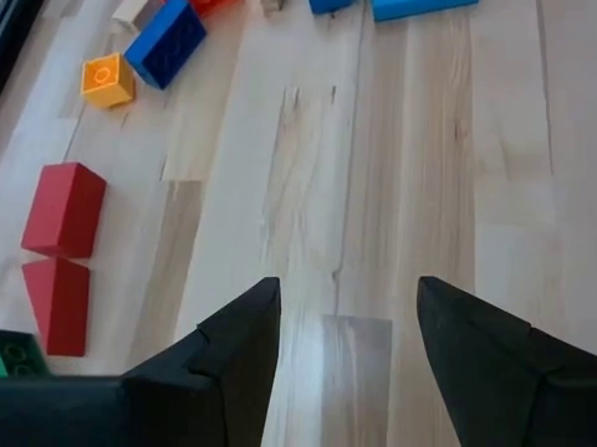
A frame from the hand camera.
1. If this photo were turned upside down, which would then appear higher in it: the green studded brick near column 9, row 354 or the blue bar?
the green studded brick
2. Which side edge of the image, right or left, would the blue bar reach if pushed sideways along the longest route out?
right
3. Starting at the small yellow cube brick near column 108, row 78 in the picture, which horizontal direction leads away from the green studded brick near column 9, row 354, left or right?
right
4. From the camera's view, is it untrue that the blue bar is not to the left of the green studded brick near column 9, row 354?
no
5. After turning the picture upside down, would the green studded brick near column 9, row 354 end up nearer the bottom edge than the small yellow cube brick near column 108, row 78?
no
